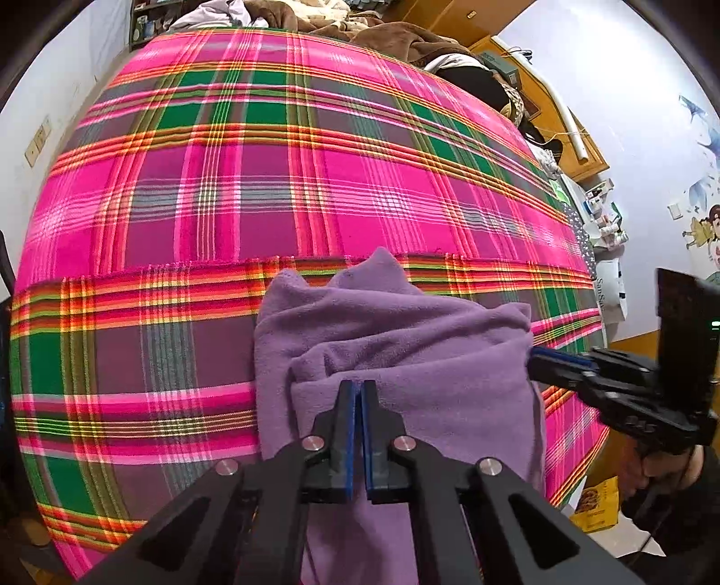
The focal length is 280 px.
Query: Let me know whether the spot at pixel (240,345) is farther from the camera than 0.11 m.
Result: yes
